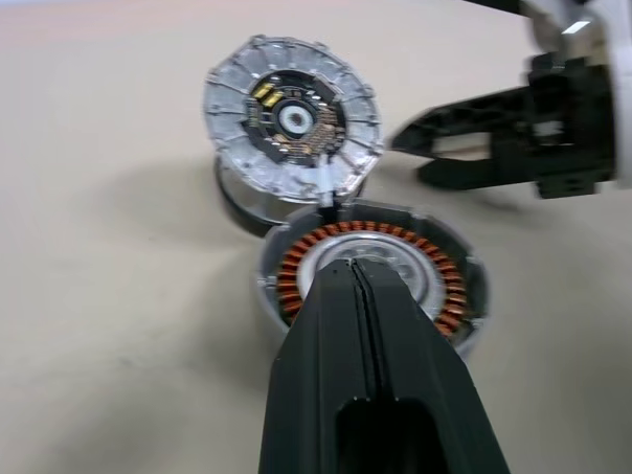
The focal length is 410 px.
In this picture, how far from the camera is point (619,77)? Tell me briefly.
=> From the viewpoint of this photo, point (619,77) is 15.5 centimeters away.
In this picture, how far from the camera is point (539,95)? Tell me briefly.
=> From the viewpoint of this photo, point (539,95) is 18.2 centimeters away.
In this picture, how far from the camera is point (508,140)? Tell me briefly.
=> From the viewpoint of this photo, point (508,140) is 20.2 centimeters away.
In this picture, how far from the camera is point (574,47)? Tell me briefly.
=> From the viewpoint of this photo, point (574,47) is 17.3 centimeters away.
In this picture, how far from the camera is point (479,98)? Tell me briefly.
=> From the viewpoint of this photo, point (479,98) is 20.2 centimeters away.
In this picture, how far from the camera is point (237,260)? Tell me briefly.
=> From the viewpoint of this photo, point (237,260) is 20.1 centimeters away.
